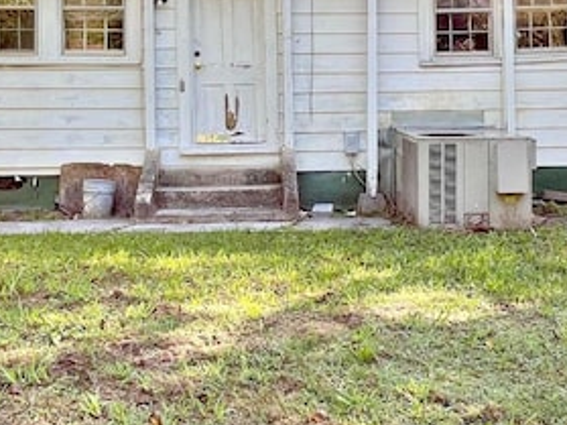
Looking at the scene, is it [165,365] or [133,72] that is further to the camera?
[133,72]

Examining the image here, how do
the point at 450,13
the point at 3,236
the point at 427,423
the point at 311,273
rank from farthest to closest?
the point at 450,13
the point at 3,236
the point at 311,273
the point at 427,423

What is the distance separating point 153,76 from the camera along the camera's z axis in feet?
20.9

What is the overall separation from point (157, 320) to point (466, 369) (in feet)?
5.13

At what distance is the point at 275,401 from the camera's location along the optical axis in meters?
2.68

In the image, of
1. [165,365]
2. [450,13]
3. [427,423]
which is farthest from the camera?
[450,13]

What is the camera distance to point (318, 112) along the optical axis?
6.51 m

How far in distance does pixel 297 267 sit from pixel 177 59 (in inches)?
113

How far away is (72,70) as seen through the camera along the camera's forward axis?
6392mm

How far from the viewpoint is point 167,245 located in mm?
5104

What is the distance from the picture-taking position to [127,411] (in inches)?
104

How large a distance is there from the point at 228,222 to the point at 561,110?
354 cm

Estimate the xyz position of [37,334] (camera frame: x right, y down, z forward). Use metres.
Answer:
(-1.17, 0.56, 3.41)

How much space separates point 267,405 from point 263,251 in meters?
2.30

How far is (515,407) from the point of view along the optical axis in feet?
8.46

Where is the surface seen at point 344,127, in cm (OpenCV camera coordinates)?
(61, -86, 654)

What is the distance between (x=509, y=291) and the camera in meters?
3.91

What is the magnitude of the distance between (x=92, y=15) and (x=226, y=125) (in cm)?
167

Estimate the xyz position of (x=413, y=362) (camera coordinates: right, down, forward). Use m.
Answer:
(0.57, 0.64, 3.00)

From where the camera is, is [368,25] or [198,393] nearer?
[198,393]

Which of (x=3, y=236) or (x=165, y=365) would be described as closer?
(x=165, y=365)

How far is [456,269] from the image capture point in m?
4.37

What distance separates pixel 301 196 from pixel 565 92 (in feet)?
9.45
